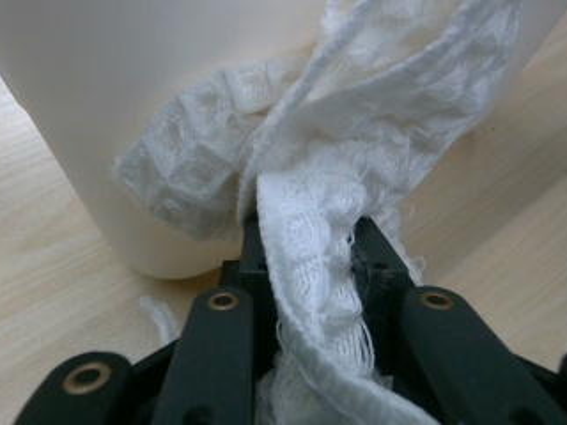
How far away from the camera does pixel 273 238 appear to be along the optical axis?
0.083m

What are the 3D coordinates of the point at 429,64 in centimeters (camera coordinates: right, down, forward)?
(3.2, -3.3, 8.6)

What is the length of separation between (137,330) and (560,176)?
0.257 metres

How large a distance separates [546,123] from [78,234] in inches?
11.98

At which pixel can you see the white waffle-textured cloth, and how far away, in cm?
(316, 220), 8.7 cm

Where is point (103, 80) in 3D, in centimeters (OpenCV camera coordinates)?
(-4.8, -3.5, 10.0)

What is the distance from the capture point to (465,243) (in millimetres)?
204

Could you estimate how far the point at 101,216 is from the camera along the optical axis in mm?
130

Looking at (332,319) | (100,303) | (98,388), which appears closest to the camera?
(98,388)

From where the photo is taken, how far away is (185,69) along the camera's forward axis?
0.087 meters

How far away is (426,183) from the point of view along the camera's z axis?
0.227 m

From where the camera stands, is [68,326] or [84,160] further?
[68,326]

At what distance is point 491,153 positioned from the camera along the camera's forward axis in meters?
0.246

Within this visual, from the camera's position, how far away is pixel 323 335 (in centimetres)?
7.4

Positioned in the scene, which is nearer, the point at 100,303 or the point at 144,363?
the point at 144,363

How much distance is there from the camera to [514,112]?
0.273m

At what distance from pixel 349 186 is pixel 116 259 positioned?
0.135 meters

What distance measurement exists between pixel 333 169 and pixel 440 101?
29mm
